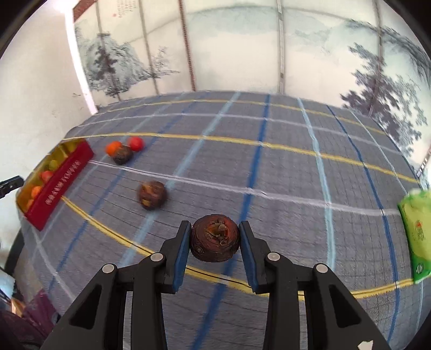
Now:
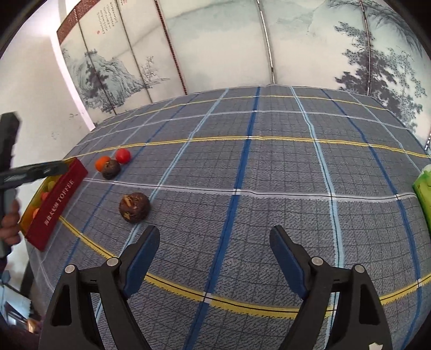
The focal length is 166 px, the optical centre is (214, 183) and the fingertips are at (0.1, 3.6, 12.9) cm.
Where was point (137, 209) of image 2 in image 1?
[158, 197]
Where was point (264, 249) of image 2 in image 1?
[272, 241]
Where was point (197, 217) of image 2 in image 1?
[214, 209]
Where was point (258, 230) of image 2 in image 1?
[268, 225]
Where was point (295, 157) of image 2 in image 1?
[300, 167]
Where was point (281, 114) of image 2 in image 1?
[288, 125]
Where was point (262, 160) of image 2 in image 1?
[271, 166]
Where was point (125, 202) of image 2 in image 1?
[145, 189]
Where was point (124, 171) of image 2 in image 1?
[136, 158]
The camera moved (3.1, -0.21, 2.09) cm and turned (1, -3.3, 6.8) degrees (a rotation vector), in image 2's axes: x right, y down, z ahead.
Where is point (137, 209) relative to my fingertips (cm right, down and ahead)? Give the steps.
Same point in image 1: (158, 197)
Lens distortion: too large to triangulate
Depth by eye: about 16.9 cm
Right of the camera: about -8.5 cm
Down from the camera: about 2.9 cm
From the fingertips = (right, down, depth) - fingertips = (-8.5, 2.9, 16.9) - (0.1, 3.6, 12.9) = (-8.6, -0.7, 4.0) cm
Between the fingers? no
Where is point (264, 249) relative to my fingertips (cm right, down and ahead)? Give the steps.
Same point in image 1: (272, 241)
Lens distortion: too large to triangulate
Depth by eye: about 12.5 cm
Right of the camera: about 4.1 cm
Down from the camera: about 5.5 cm
From the fingertips = (right, down, depth) - fingertips = (4.1, 5.5, 12.5) - (0.1, 3.6, 12.9) = (4.0, 1.9, -0.4) cm
Between the fingers? maybe
